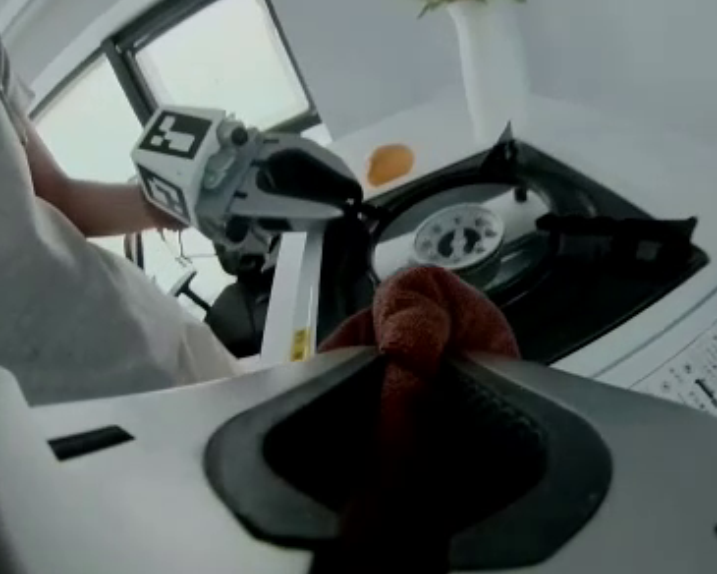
Prompt: So how far away from us is the spot at pixel (399, 215) in this picture? Tell me briefly.
Response: It's 0.244 m away.

Prompt: So how far away from us is the dark red cloth located at (419, 319) in this picture? Tell me briefly.
Response: It's 0.108 m away.

Prompt: So how far away from us is the spot at pixel (260, 103) in this picture? Tell me briefly.
Response: It's 1.381 m away.

